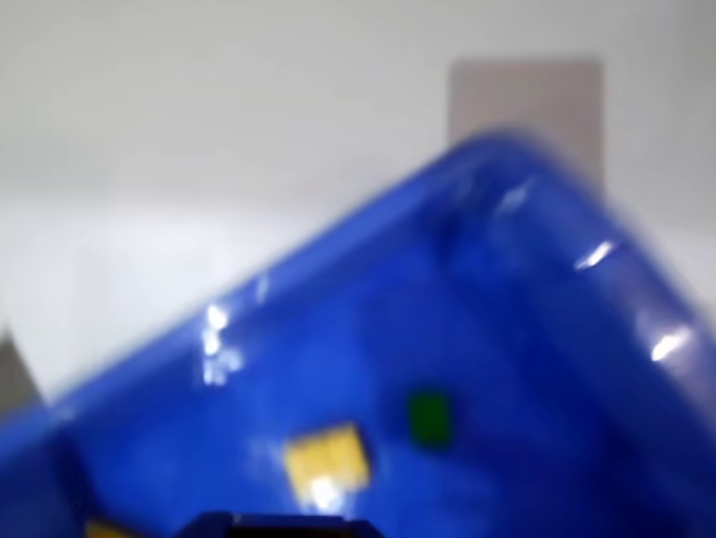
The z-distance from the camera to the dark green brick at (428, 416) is 7.3in.
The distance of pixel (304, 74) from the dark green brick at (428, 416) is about 5.0in.
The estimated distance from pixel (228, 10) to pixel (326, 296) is 4.5in.
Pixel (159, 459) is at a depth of 7.6in.
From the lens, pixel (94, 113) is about 8.2in away.
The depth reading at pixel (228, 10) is 8.0in.
